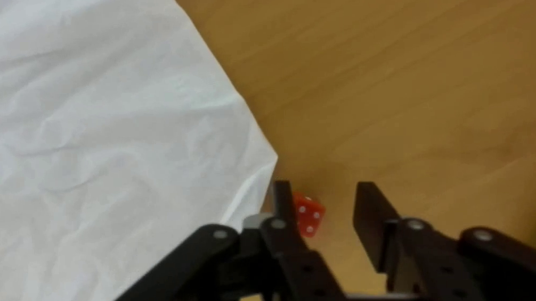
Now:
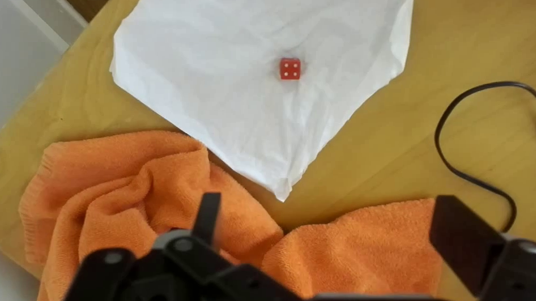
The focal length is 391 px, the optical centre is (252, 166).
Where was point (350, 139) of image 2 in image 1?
out of view
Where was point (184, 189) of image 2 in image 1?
out of view
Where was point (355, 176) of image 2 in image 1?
out of view
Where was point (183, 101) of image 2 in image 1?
out of view
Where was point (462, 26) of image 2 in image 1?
[339, 232]
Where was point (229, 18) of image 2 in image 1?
out of view
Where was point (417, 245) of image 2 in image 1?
out of view
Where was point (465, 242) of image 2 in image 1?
on the gripper
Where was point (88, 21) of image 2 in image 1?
out of view
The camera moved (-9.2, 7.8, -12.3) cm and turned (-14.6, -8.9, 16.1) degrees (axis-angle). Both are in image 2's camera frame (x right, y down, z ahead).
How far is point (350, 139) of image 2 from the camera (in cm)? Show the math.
In image 1: out of view, so can't triangulate
Estimated depth ~ 35.2 cm
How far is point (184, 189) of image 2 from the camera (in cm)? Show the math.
In image 1: out of view, so can't triangulate
Estimated depth ~ 32.5 cm
